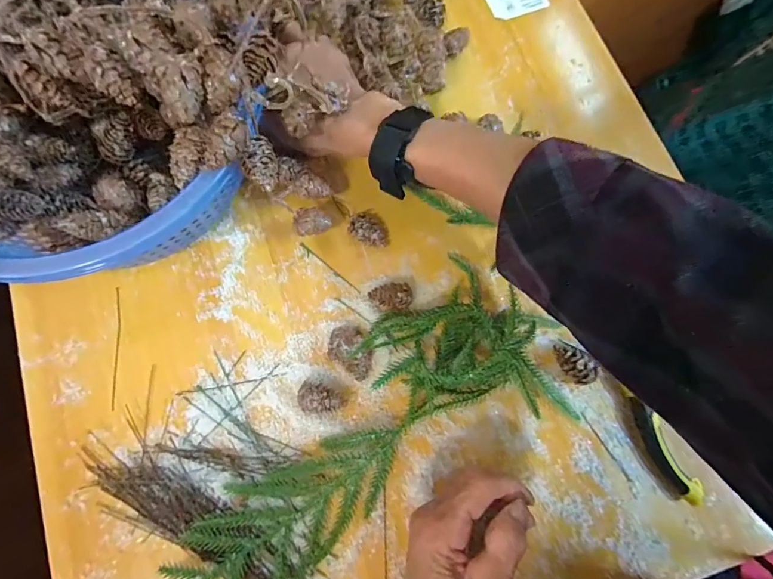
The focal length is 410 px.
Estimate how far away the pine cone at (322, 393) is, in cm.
31.7
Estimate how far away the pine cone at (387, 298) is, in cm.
33.6
